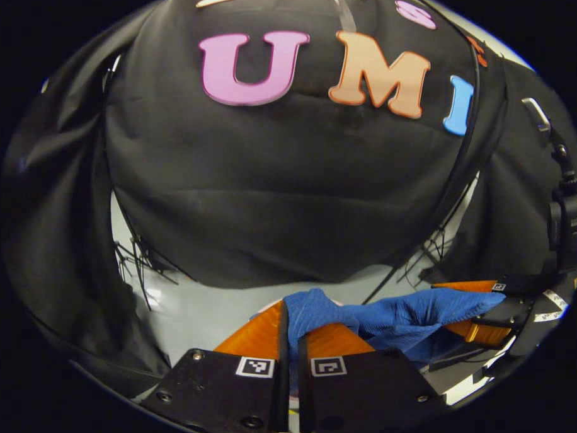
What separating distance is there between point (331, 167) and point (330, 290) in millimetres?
678

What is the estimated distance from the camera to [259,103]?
1.403 ft

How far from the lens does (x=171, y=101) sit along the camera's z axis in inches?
15.09

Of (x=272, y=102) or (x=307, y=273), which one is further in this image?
(x=307, y=273)

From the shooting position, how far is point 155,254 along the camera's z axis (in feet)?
2.463

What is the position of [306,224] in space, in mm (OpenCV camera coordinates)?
(62, 31, 695)

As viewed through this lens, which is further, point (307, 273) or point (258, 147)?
point (307, 273)

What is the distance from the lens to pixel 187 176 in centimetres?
53.6

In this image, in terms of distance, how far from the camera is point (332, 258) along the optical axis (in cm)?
82.4

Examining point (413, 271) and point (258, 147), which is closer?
point (258, 147)

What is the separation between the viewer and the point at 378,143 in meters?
0.519

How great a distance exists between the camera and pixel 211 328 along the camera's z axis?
73.9 cm

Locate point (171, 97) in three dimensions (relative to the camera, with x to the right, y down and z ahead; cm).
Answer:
(-31.9, -35.7, 37.7)

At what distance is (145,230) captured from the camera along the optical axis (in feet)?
2.119

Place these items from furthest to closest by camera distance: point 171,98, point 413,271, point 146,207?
point 413,271 > point 146,207 > point 171,98

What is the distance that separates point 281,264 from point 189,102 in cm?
74.1

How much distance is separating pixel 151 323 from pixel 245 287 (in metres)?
0.549

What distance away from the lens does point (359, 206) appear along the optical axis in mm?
668

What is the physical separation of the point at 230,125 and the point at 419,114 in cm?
56.9

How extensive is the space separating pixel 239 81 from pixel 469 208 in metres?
0.966

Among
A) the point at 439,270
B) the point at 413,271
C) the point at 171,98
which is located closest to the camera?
the point at 171,98

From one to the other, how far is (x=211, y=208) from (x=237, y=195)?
0.103m

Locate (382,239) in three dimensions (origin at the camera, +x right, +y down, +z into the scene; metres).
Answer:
(0.386, 0.109, 0.761)
